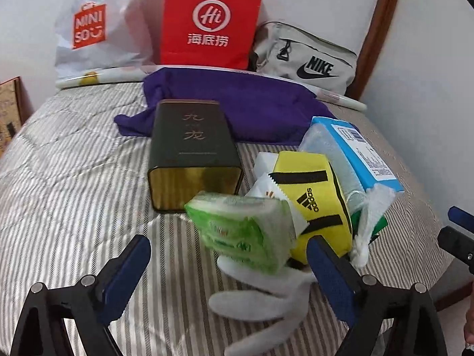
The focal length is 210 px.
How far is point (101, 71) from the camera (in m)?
0.345
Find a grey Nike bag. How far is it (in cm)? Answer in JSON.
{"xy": [306, 61], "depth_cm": 45.9}
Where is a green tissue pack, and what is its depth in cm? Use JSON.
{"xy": [243, 229], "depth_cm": 12.8}
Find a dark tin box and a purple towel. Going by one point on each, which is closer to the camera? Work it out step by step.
Dark tin box: pixel (192, 152), depth: about 16.7 cm
Purple towel: pixel (233, 98), depth: about 38.3 cm
Comparison: 16.7 < 38.3
Answer: dark tin box
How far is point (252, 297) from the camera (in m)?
0.140
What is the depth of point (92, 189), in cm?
19.3
